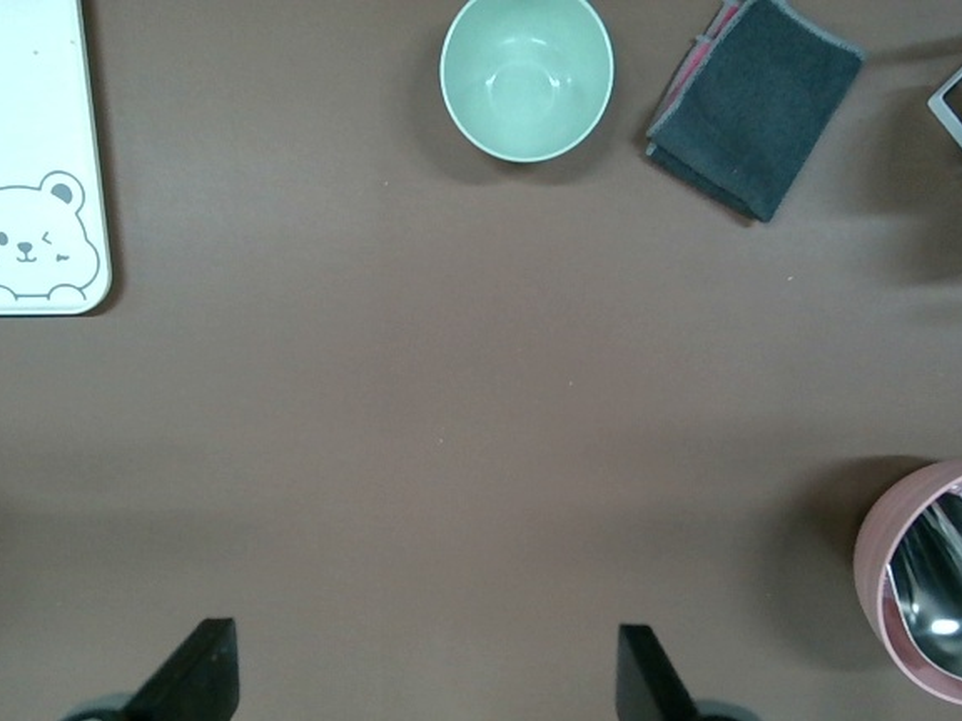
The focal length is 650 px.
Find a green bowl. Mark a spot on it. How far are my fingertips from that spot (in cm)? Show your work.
Where the fingertips would meet: at (432, 638), depth ≈ 16.4 cm
Green bowl: at (528, 67), depth ≈ 47.5 cm
Ahead = object depth - fingertip depth = 47.5 - 16.4 = 31.1 cm
Right of the fingertips ≈ 5.0 cm
Down from the fingertips ≈ -30.8 cm
Total distance = sqrt(ahead^2 + right^2 + down^2) = sqrt(31.1^2 + 5.0^2 + (-30.8)^2) = 44.1 cm
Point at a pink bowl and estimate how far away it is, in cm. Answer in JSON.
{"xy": [907, 499], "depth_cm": 47.1}
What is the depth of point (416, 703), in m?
0.589
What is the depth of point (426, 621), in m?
0.574
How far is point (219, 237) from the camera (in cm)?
51.4
